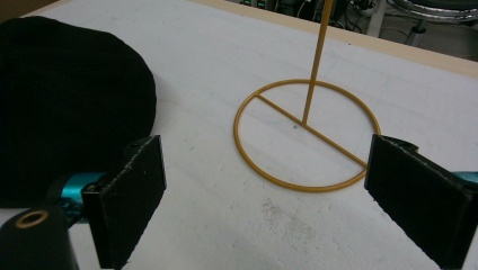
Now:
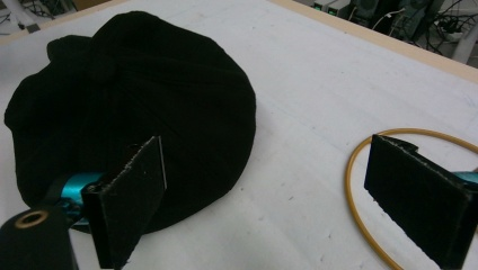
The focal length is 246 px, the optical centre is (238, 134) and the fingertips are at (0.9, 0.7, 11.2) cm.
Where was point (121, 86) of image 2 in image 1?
[14, 74]
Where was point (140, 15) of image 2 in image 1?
[34, 19]
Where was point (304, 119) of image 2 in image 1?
[205, 89]
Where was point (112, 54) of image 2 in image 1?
[1, 50]
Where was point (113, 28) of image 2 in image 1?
[2, 30]
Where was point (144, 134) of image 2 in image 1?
[45, 112]
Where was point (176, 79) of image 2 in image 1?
[68, 64]
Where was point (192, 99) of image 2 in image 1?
[86, 79]
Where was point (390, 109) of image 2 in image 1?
[273, 69]
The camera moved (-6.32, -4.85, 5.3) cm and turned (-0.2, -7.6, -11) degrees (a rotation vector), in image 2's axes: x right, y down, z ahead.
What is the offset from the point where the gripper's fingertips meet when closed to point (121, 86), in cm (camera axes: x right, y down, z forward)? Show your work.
Same point in image 1: (14, 74)
Lens distortion: small
Corrected for the turn = (14, 74) rotated by (0.2, 7.6, 11) degrees = (81, 44)
Parallax in y = 44 - 86 = -42 px
Pixels from centre = 44 - 134 = -90 px
Depth = (focal length · move down - pixels from centre · move ahead) / parallax = (246 · (-4.85) - (-90) · 5.3) / (-42) = (-1193.1 - (-477)) / (-42) = -716.1 / (-42) = 17.1 cm
Right of the camera = (x - centre x) · depth / focal length = (121 - 238) · 17.1 / 246 = -8.1 cm
Down from the camera = (y - centre y) · depth / focal length = (86 - 134) · 17.1 / 246 = -3.3 cm
Offset = (right, down, depth) - fingertips = (-8.1, -3.3, 17.1) - (0.9, 0.7, 11.2) = (-9.0, -4.0, 5.9) cm
Between the fingers? no
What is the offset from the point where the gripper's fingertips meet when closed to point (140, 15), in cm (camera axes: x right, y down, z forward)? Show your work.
Same point in image 1: (34, 19)
Lens distortion: small
Corrected for the turn = (34, 19) rotated by (0.2, 7.6, 11) degrees = (106, -3)
Parallax in x = 106 - 140 = -34 px
Pixels from centre = 106 - 238 = -132 px
Depth = (focal length · move right - pixels from centre · move ahead) / parallax = (246 · (-6.32) - (-132) · 5.3) / (-34) = (-1554.72 - (-699.6)) / (-34) = -855.12 / (-34) = 25.2 cm
Right of the camera ≈ -10.2 cm
Down from the camera ≈ -12.4 cm
Offset = (right, down, depth) - fingertips = (-10.2, -12.4, 25.2) - (0.9, 0.7, 11.2) = (-11.1, -13.1, 14.0) cm
Between the fingers? no
